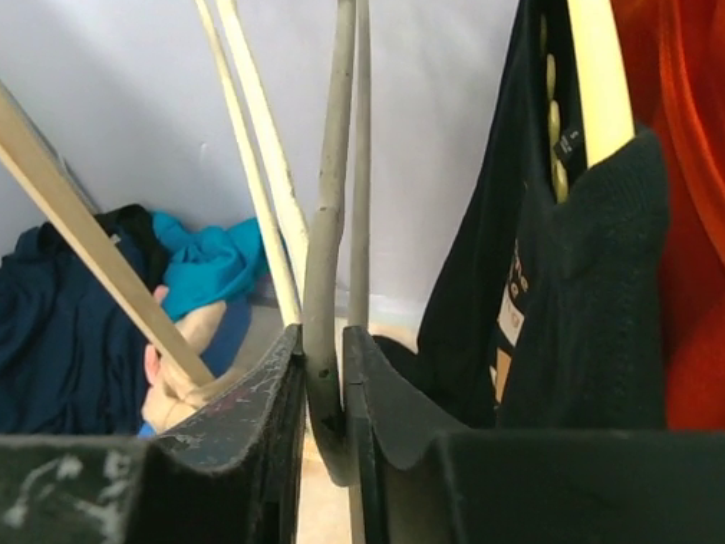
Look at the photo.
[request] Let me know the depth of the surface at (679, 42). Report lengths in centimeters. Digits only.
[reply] 24.4
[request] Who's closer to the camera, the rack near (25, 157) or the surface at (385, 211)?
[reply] rack near (25, 157)
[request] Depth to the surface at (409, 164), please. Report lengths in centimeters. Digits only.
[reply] 59.7
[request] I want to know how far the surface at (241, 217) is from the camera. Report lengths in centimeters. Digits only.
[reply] 75.3
